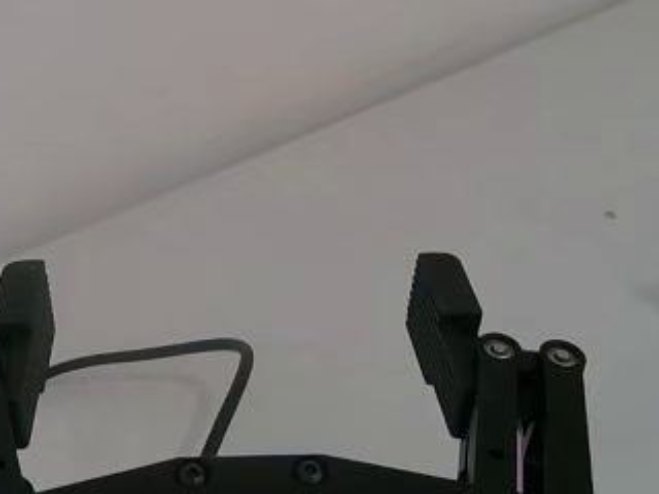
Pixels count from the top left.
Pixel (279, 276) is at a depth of 441 mm.
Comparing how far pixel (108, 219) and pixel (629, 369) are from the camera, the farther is pixel (108, 219).
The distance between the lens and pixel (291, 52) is 505 mm.
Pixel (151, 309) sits 429 mm from the camera.
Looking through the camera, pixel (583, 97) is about 546 mm away.
